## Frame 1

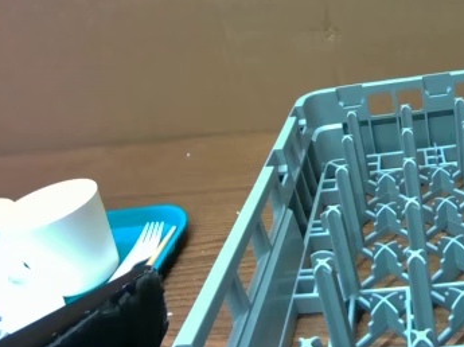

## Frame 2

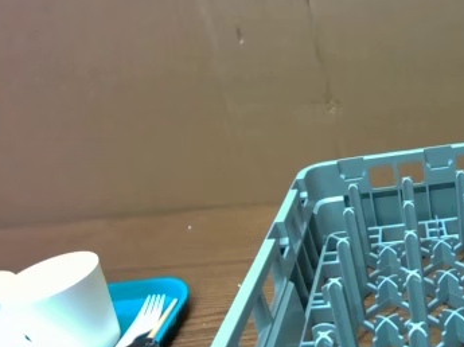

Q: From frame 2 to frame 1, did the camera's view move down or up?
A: Down
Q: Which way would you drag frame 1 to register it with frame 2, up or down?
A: Down
